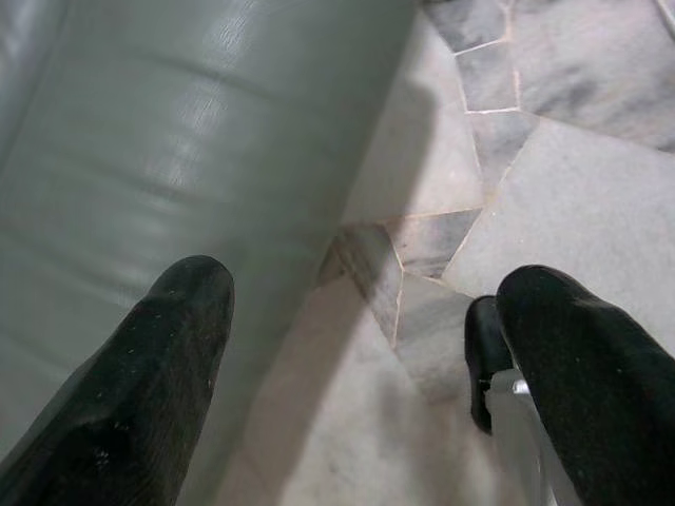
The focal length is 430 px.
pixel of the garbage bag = Not in frame
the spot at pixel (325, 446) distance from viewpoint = 70 cm
